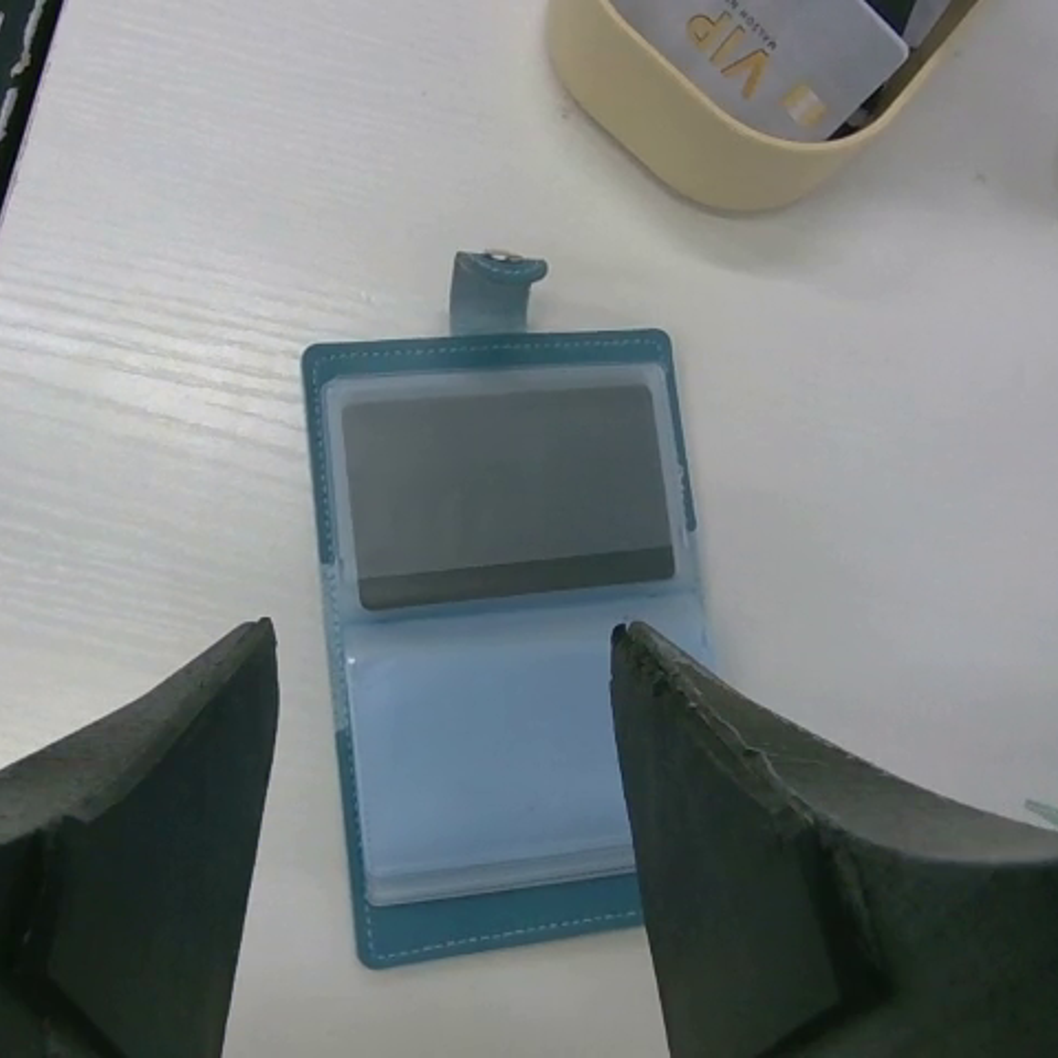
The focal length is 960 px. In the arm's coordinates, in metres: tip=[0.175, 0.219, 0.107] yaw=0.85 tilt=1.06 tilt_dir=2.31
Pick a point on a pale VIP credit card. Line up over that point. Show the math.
Pale VIP credit card: pixel (783, 60)
Going straight down, the gripper lands at: (372, 658)
Error right in the picture ≈ 0.116 m
Error up in the picture ≈ 0.174 m
Picture right, in the arm's axes = (cos(yaw), sin(yaw)) = (cos(0.85), sin(0.85)) = (0.660, 0.751)
Picture up, in the arm's axes = (-sin(yaw), cos(yaw)) = (-0.751, 0.660)
Move = error right × picture right + error up × picture up = 0.116 × (0.660, 0.751) + 0.174 × (-0.751, 0.660) = (-0.054, 0.202) m
New position = tip + move = (0.175, 0.219) + (-0.054, 0.202) = (0.121, 0.421) m
Length of the move = √((-0.054)² + 0.202²) = 0.209 m
Lined up before moving (within 0.02 m)? 0.209 ≥ 0.02, so no
